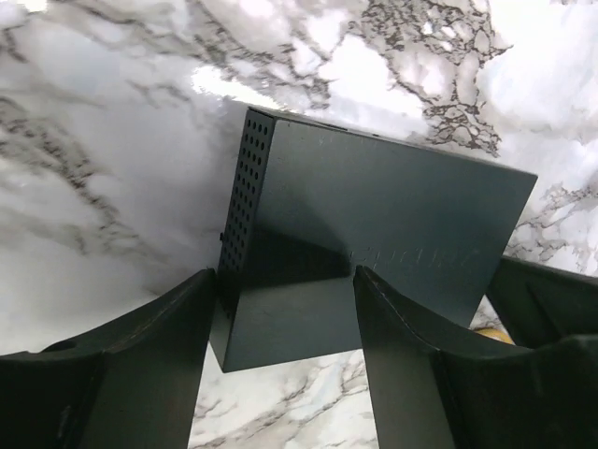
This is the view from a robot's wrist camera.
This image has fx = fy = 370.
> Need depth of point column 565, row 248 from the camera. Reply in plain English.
Point column 565, row 248 lies at roughly 30.4cm from the camera.
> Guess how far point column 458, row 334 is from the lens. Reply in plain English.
From the lens, point column 458, row 334 is about 7.9cm away.
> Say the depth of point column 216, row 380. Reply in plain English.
Relative to the camera, point column 216, row 380 sits at a depth of 17.7cm.
